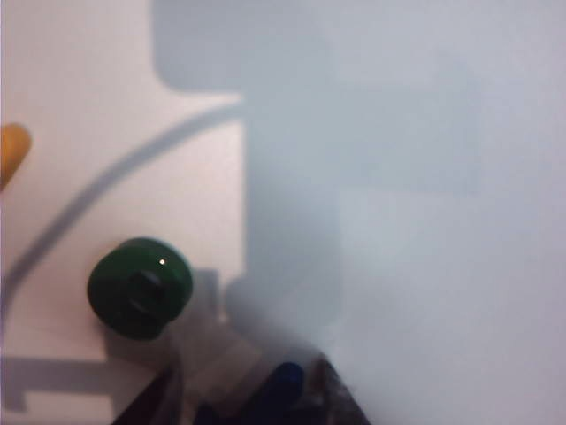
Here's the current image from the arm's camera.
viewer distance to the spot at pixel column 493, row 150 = 8.5 centimetres.
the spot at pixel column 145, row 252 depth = 9.2 centimetres.
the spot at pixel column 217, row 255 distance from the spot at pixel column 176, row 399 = 3.4 centimetres.
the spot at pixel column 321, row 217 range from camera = 9.2 centimetres.
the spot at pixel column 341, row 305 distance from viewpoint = 9.8 centimetres.
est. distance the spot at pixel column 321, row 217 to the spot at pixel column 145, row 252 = 4.1 centimetres.
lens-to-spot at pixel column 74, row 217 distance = 9.6 centimetres.
